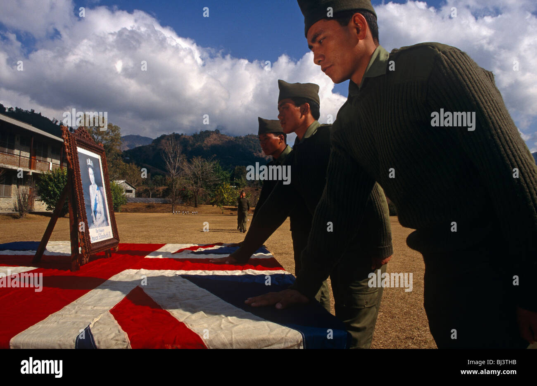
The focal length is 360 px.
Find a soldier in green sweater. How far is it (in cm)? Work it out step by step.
Pixel: (310, 194)
Opposite edges: (279, 82), (370, 344)
Size in pixels = √((370 - 279)² + (344 - 82)²) = 277 px
Real size ≈ 135.6 cm
Distance from the camera = focal length × real size / size in pixels = 360 × 135.6 / 277 = 176.2 cm
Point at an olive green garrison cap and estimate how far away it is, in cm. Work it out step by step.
Pixel: (298, 91)
Opposite edges: (278, 87), (318, 93)
Size in pixels = √((318 - 278)² + (93 - 87)²) = 40 px
Real size ≈ 24.6 cm
Distance from the camera = focal length × real size / size in pixels = 360 × 24.6 / 40 = 221.4 cm
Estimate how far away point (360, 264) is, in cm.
147.6
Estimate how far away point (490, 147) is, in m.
0.87
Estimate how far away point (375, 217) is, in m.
1.46
